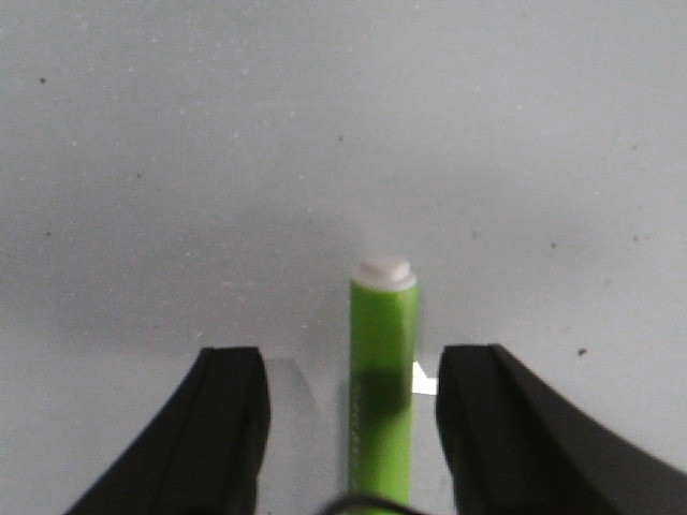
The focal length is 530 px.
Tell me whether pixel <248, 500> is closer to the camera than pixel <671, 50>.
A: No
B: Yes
B: Yes
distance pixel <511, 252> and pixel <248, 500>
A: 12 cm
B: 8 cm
B: 8 cm
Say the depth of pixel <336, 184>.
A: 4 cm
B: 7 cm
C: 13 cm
C: 13 cm
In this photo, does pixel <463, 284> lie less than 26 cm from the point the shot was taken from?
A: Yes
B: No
A: Yes
